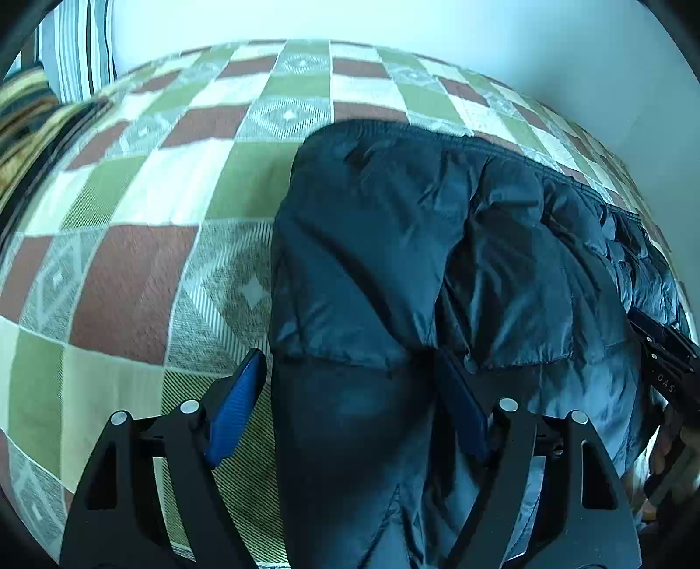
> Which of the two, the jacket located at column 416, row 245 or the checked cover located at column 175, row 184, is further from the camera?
The checked cover.
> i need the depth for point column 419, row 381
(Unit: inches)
Around 4.4 inches.
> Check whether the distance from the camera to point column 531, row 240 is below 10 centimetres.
No.
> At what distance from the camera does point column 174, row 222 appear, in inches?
Around 7.0 inches.
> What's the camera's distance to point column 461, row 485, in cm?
Around 8.9 centimetres.
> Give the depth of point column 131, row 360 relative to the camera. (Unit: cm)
Around 12.4 centimetres.
